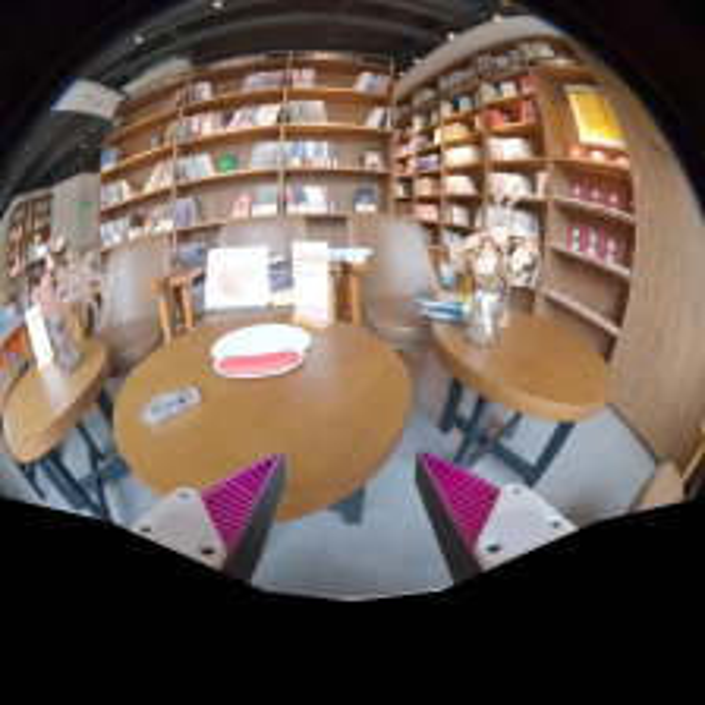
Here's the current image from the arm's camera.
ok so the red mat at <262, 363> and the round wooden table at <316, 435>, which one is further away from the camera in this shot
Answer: red mat
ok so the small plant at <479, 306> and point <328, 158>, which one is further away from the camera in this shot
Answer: point <328, 158>
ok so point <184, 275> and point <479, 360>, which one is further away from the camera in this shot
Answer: point <184, 275>
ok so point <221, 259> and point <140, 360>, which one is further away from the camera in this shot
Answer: point <221, 259>
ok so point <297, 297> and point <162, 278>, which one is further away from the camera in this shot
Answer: point <162, 278>
